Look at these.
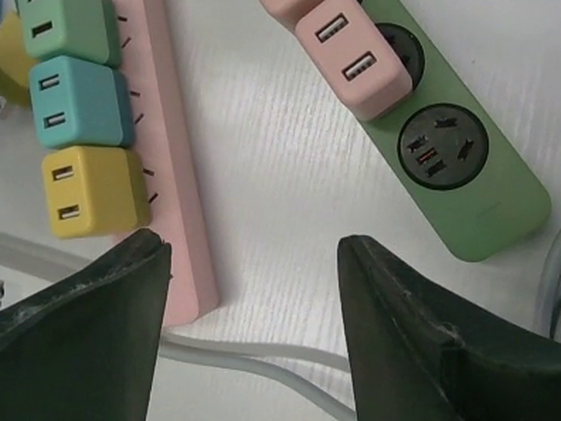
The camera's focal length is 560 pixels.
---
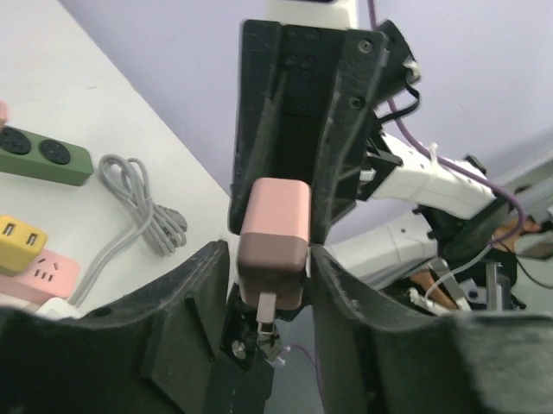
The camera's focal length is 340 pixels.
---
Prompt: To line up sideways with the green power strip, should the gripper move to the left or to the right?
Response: Left.

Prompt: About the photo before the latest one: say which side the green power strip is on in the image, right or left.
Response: Right.

